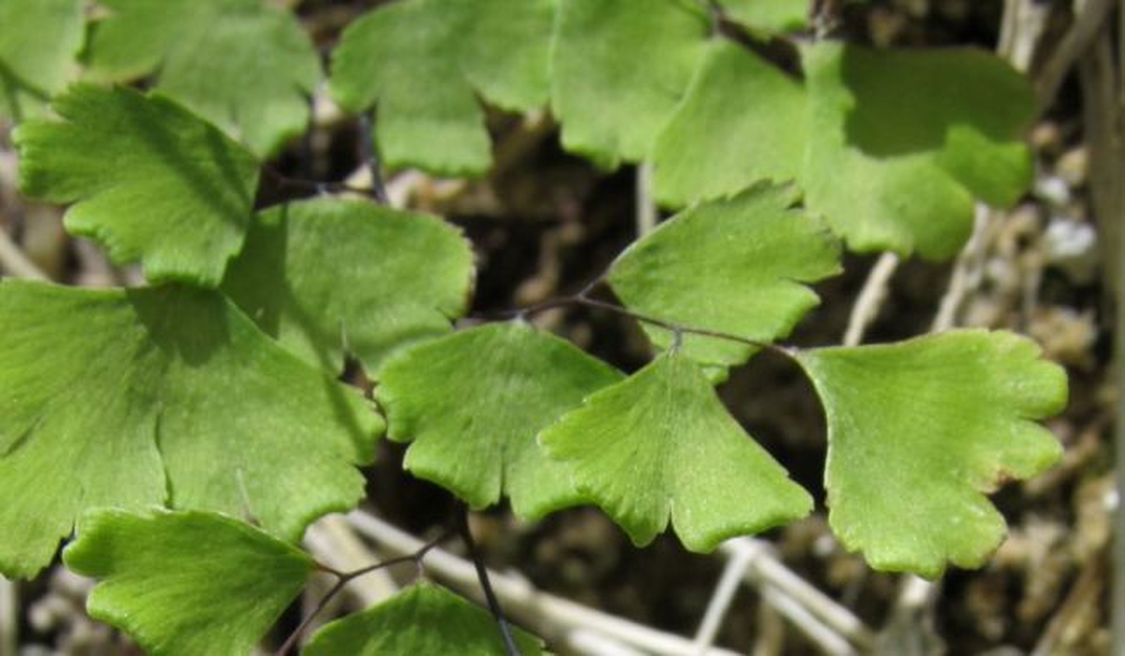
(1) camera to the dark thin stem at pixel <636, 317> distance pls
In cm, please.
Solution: about 11.8 cm
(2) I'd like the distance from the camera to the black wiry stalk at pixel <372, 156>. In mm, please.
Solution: about 124 mm
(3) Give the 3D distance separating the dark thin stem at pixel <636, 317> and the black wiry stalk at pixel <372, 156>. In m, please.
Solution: about 0.018 m
